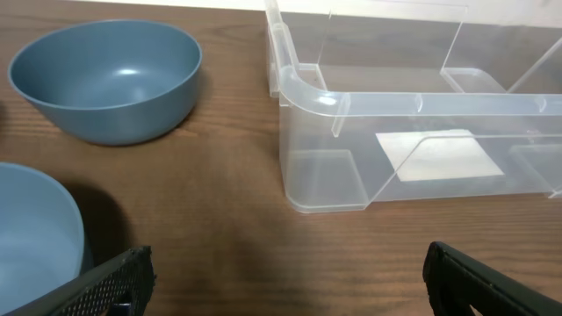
Q: If the robot grabbed at the view's centre and missed the container seen at [416, 84], which way should the next attempt move, left or right?
A: right
Q: Dragging the blue bowl seen at [104, 74] to the left in the image: toward the centre or away from the centre?
A: away from the centre
